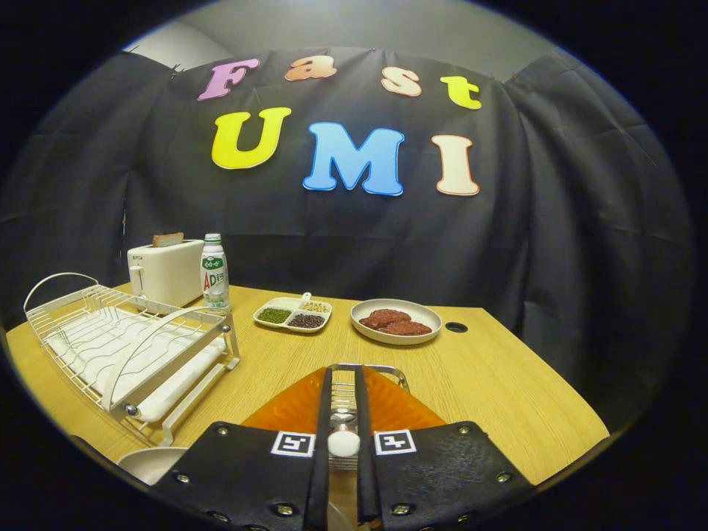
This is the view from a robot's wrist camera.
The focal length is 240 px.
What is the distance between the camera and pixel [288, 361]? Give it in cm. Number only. 33.5
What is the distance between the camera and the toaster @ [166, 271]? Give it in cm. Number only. 38.7
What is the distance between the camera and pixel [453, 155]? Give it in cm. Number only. 73.1
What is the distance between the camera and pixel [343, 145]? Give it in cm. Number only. 72.0
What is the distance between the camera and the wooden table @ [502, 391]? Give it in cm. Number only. 25.3
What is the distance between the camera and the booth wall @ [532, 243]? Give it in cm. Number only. 72.1
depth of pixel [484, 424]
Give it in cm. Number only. 18.9
